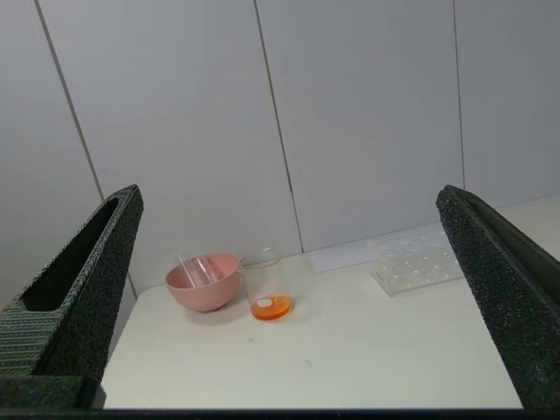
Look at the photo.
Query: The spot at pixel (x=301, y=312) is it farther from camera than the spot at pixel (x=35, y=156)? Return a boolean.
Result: False
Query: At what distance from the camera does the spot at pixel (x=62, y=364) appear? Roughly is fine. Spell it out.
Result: Seven centimetres
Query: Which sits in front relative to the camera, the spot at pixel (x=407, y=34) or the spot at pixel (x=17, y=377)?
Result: The spot at pixel (x=17, y=377)
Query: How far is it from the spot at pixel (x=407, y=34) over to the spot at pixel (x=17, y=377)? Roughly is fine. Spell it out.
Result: Eighty-six centimetres
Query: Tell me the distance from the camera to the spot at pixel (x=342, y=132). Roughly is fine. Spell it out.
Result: Eighty-one centimetres
